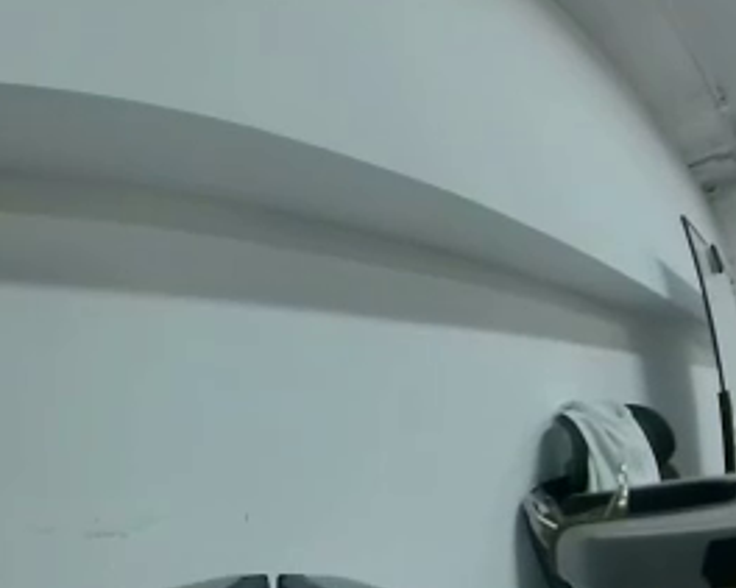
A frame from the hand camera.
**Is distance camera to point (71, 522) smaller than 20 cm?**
No

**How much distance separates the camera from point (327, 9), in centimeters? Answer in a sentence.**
In camera coordinates, point (327, 9) has a depth of 61.8 cm.

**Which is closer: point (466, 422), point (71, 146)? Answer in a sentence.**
In the depth comparison of point (466, 422) and point (71, 146), the closer one is point (71, 146).

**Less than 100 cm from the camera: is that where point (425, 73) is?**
Yes

